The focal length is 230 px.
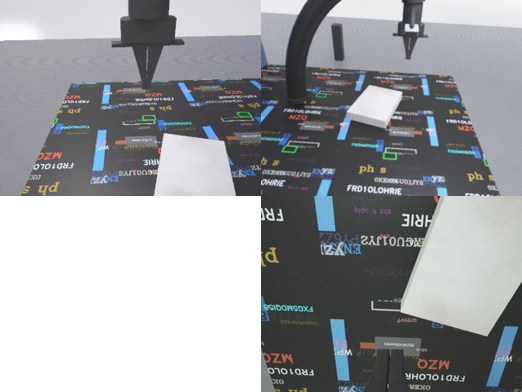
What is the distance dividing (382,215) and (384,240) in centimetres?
3.8

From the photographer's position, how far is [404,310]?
1.271 feet

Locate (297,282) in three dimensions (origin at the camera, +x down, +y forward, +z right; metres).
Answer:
(-0.021, 0.414, -0.163)

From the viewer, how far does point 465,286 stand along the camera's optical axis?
36.1cm

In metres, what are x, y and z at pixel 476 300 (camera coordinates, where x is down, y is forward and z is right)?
(0.011, 0.372, 0.138)

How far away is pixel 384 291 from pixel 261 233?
0.706 ft

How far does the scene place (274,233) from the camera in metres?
0.374

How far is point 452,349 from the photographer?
1.541 ft

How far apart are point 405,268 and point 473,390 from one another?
33.3 centimetres

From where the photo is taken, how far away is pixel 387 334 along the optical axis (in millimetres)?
459

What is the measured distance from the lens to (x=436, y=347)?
1.539 ft

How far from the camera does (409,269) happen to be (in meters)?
0.391

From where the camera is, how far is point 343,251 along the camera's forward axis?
382mm

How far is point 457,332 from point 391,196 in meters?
0.273

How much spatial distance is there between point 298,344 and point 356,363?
0.402 ft

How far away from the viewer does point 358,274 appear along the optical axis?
0.400 m

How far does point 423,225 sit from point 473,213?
3.02 inches

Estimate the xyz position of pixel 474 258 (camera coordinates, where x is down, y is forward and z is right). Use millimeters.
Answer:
(-52, 338, 121)
